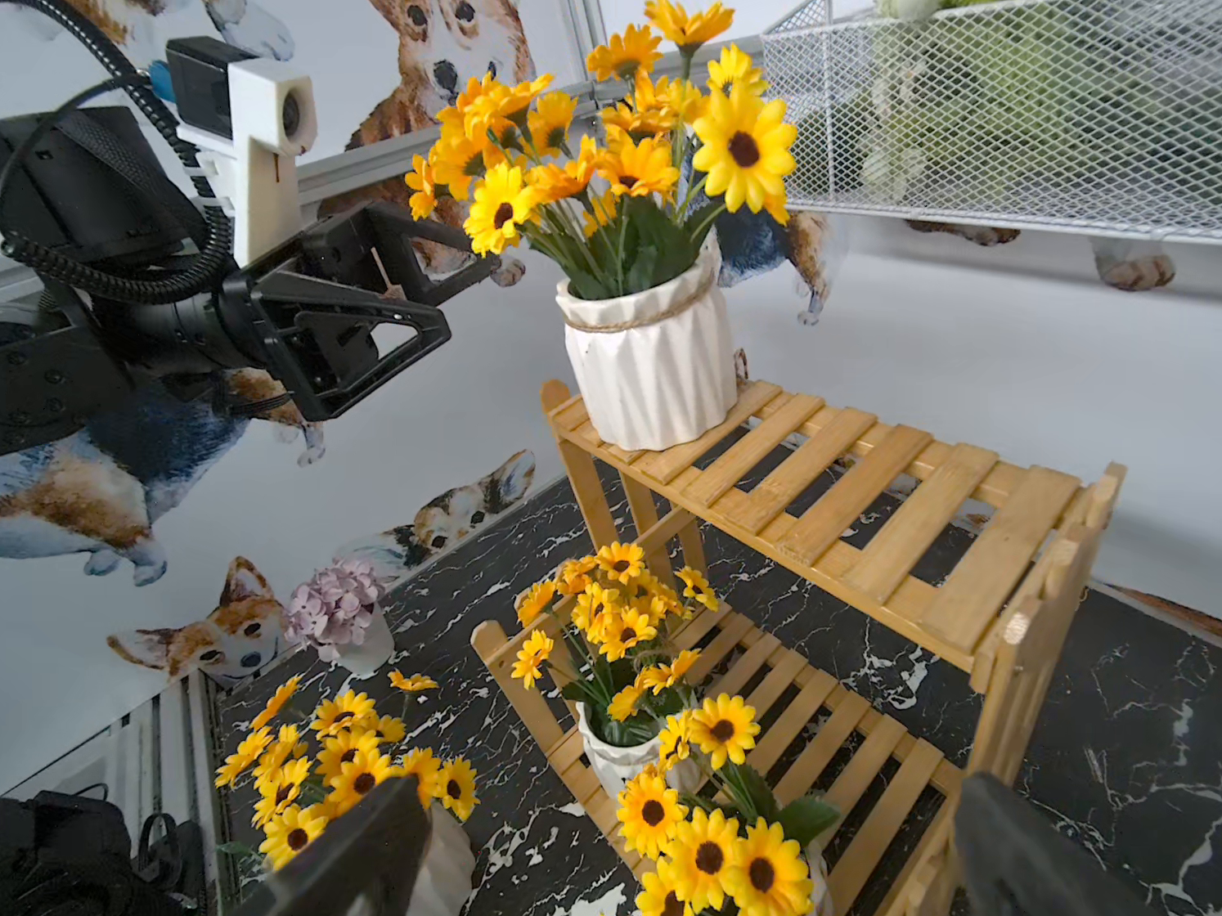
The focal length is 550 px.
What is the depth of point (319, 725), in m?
0.362
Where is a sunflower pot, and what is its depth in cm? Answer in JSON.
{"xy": [649, 345], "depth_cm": 26.8}
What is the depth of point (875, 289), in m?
0.572
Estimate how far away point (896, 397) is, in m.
0.619
